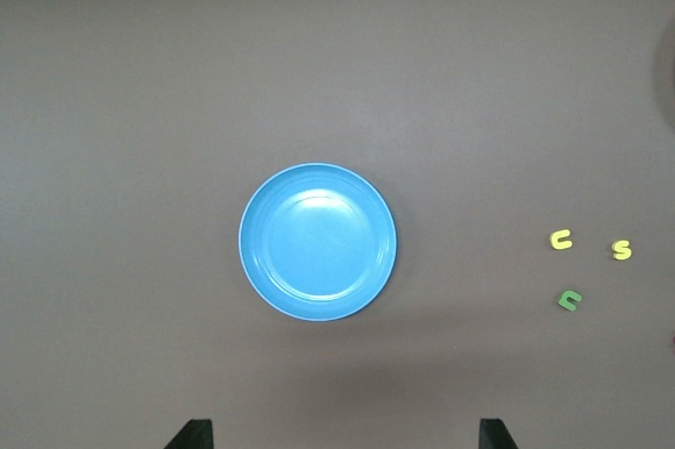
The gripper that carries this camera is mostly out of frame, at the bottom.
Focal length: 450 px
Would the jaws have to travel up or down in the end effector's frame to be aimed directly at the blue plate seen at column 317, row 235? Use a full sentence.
In the tool frame, pointing straight at the blue plate seen at column 317, row 235 requires the gripper to move up.
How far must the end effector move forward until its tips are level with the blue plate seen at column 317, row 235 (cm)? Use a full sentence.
Depth-wise, along the approach, the blue plate seen at column 317, row 235 lies in front of the fingers by 42.1 centimeters.
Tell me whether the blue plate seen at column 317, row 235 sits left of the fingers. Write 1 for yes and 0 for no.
1
